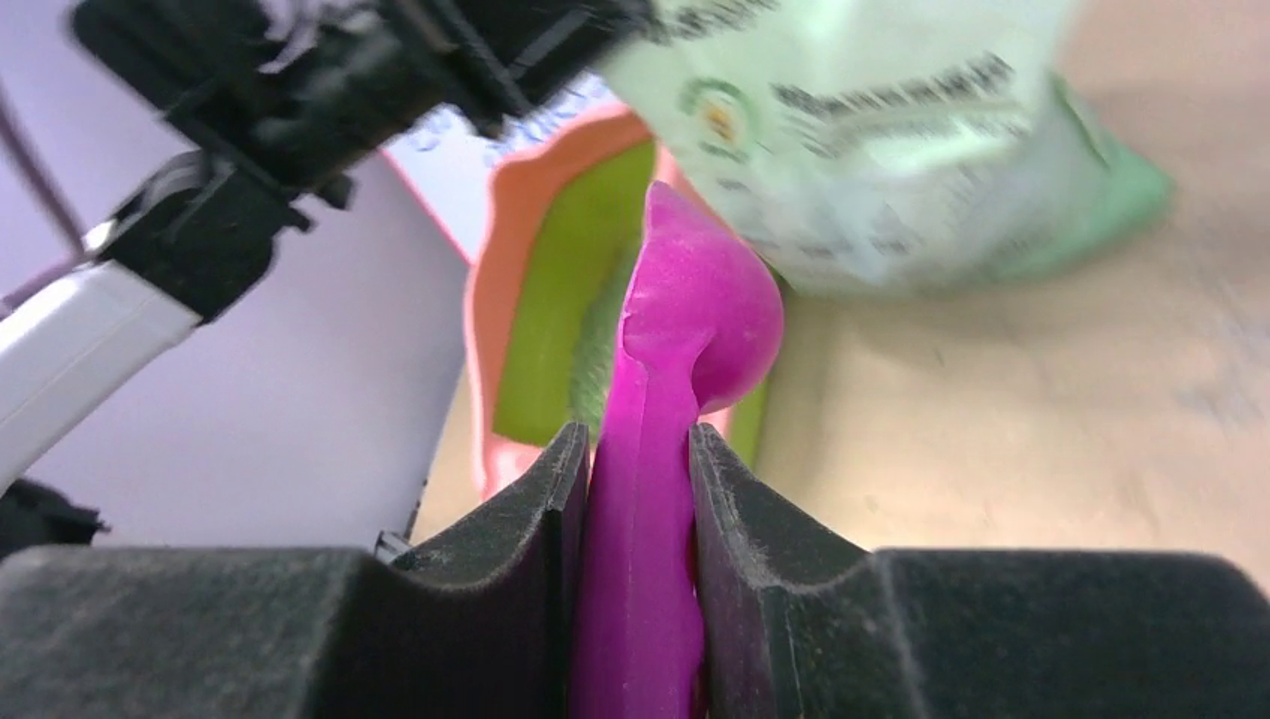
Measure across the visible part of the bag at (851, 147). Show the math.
True size ≈ 24.4 cm
Edges: (667, 147), (1125, 147)
Apparent size = 1125 − 667 = 458 px
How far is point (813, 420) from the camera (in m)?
0.47
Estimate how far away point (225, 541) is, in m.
0.73
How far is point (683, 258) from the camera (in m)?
0.18
